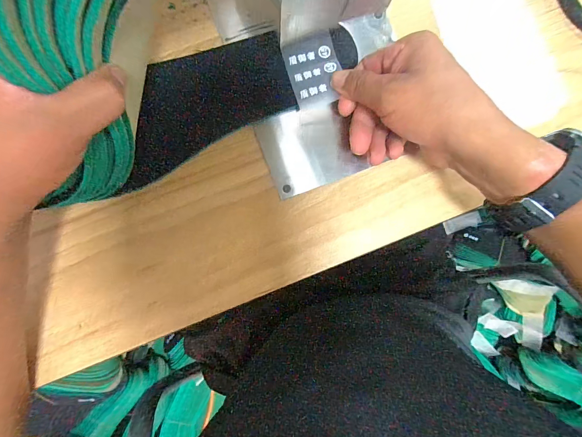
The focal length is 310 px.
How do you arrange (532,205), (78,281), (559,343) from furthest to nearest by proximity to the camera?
(559,343)
(78,281)
(532,205)

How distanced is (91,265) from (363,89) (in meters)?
0.253

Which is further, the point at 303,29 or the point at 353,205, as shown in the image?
the point at 353,205

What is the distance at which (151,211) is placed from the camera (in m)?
0.255

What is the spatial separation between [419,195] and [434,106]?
9.8 centimetres

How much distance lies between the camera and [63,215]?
24.8cm

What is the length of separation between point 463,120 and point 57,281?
0.317 meters

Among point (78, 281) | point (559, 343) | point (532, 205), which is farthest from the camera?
point (559, 343)

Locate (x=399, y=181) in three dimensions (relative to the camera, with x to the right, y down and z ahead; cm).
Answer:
(9.5, -3.2, 26.8)

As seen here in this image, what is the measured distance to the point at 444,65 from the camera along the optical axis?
0.189 meters

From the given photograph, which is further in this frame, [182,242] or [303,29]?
[182,242]

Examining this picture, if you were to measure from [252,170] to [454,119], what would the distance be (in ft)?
0.500

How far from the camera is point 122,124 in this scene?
191 mm

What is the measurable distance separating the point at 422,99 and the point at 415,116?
11mm

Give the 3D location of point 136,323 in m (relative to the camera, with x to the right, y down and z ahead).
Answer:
(-0.128, 0.087, 0.253)

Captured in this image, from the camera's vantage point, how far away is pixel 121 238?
0.829 feet

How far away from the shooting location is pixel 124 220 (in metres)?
0.252

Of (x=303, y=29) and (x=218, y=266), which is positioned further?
(x=218, y=266)

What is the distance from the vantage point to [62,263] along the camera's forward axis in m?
0.246

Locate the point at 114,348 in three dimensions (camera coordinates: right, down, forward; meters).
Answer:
(-0.144, 0.106, 0.251)

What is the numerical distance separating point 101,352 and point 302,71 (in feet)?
0.934

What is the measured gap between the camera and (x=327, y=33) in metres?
0.262

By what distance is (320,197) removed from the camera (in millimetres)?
262
